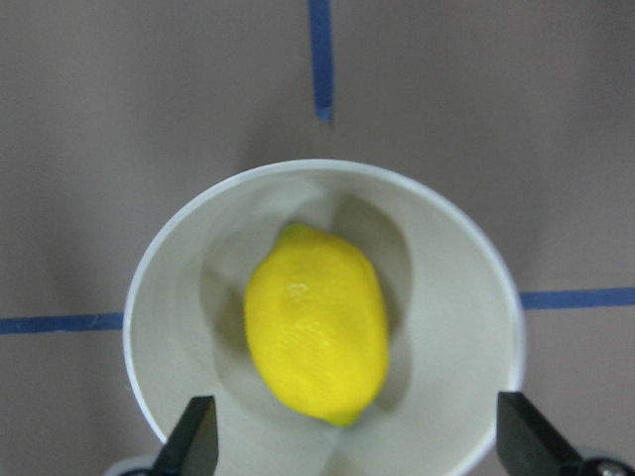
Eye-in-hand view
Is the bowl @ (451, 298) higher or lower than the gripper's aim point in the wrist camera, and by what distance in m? up 0.024 m
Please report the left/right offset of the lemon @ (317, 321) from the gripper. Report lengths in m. left 0.012 m
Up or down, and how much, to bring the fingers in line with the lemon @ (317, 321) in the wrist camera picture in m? up 0.022 m
